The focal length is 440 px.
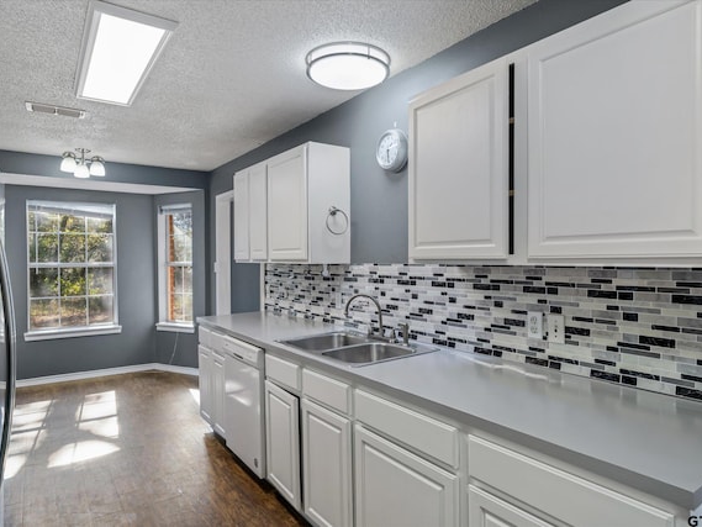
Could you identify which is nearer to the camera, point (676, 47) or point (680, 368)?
point (676, 47)

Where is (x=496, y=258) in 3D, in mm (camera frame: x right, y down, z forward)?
(548, -19, 1666)

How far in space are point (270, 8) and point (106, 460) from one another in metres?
3.04

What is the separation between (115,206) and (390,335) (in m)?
4.40

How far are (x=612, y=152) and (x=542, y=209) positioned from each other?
0.27 m

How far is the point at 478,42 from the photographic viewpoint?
2.15 meters

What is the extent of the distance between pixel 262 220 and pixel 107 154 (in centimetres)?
219

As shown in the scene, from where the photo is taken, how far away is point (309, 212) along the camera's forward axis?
2.84 metres

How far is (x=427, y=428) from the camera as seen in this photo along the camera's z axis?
1.51m

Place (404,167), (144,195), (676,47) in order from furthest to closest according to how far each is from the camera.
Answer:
(144,195)
(404,167)
(676,47)

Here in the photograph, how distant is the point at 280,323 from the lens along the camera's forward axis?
10.7 feet

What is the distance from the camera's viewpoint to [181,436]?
3.51 meters

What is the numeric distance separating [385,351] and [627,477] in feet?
5.00

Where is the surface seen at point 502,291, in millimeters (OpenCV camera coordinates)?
(687, 129, 2005)

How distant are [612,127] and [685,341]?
726 millimetres

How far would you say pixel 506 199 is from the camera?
1.62 metres

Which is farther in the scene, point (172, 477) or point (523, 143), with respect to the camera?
point (172, 477)

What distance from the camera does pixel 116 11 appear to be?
6.15ft

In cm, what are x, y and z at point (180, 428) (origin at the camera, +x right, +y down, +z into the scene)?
(-141, 137, 367)

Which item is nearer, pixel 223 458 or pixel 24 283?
pixel 223 458

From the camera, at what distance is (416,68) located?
97.6 inches

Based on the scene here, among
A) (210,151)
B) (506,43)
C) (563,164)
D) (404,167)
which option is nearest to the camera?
(563,164)

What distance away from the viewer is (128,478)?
2820mm
